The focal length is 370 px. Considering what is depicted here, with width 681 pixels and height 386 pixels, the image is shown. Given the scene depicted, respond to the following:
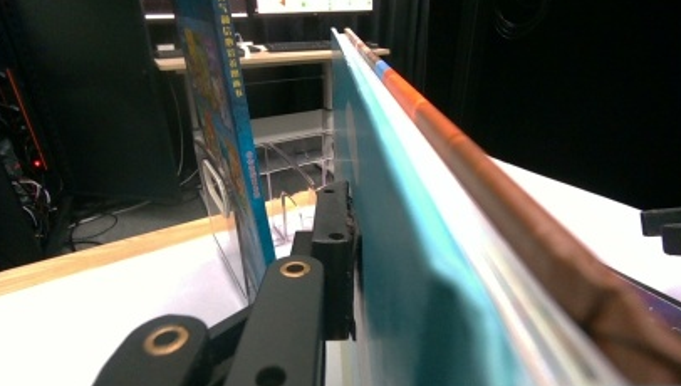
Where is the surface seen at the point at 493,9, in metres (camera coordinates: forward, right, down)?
(1.487, 0.627, -0.752)

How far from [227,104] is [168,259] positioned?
12.16 inches

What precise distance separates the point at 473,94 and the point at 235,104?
1597mm

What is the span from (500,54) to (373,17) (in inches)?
41.41

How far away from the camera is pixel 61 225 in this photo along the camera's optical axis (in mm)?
1556

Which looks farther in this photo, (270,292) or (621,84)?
(621,84)

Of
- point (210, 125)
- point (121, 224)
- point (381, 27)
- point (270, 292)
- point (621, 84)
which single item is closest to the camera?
point (270, 292)

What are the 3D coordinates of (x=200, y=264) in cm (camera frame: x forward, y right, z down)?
(42.8, -16.6, 8.4)

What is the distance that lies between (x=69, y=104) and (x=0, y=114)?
246 mm

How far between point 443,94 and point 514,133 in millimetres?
342

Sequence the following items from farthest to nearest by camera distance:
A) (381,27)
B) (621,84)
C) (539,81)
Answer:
(381,27), (539,81), (621,84)

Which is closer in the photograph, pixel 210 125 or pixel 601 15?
pixel 210 125

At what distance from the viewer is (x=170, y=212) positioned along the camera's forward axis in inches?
72.11

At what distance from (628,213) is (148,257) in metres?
0.649

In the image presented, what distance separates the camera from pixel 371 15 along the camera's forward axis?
2282 millimetres

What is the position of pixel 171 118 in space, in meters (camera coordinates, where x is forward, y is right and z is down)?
(1.641, -0.767, -0.340)

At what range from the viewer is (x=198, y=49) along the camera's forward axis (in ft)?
0.798

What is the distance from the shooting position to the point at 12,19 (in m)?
1.419

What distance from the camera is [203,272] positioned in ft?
1.356

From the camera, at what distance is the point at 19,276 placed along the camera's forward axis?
0.427 m

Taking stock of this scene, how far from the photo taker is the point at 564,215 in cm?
51.7

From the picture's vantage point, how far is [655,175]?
3.795ft

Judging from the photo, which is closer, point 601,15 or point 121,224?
point 601,15
